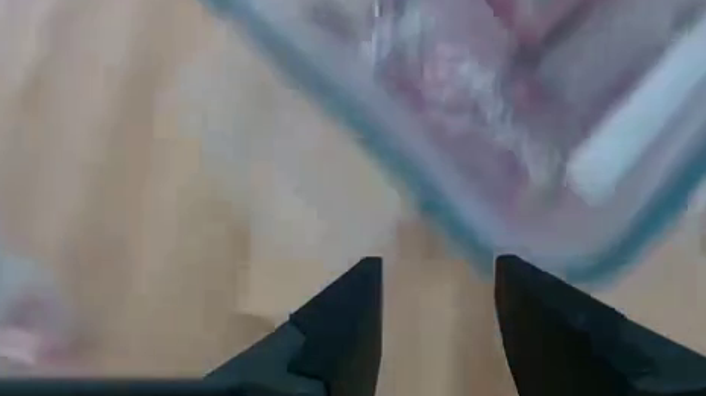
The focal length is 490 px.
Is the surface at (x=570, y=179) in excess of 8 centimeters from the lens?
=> yes
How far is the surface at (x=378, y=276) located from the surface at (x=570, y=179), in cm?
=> 12 centimeters
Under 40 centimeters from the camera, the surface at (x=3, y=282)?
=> yes
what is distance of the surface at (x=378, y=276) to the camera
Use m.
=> 0.09 meters
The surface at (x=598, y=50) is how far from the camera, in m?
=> 0.20 meters
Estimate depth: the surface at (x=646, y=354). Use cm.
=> 6 centimeters
